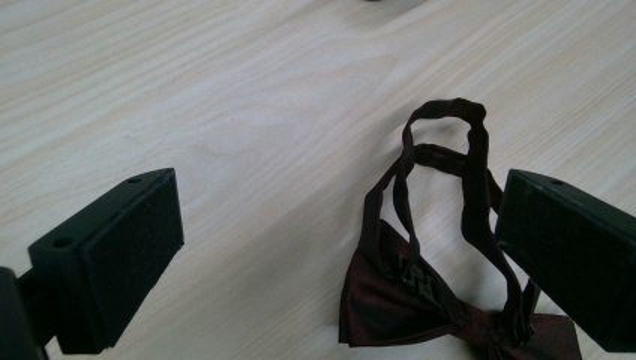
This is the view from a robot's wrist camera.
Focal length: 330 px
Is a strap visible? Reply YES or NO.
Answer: YES.
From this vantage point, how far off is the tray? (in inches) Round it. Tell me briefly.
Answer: I can't find the tray in this picture.
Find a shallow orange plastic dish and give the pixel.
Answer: This photo doesn't show any shallow orange plastic dish.
